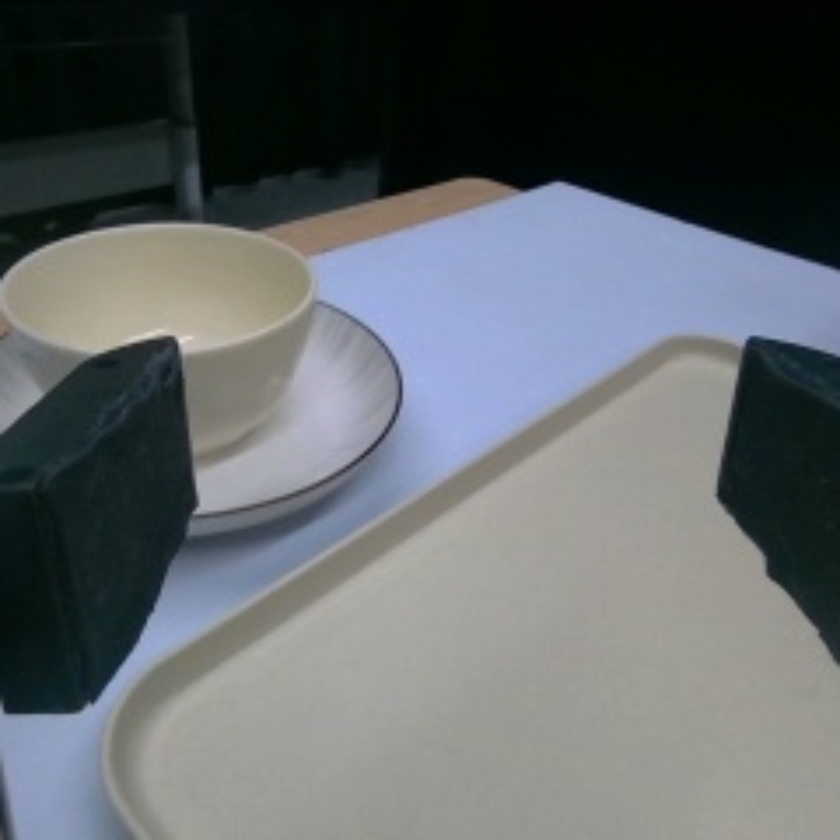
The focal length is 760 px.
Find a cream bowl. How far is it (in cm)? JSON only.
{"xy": [208, 285], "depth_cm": 35.3}
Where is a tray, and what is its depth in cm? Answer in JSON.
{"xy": [537, 670], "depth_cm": 24.4}
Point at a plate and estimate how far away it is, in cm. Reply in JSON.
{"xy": [306, 449], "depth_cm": 32.4}
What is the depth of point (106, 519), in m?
0.081
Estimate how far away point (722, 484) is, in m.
0.107
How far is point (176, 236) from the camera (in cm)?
34.5
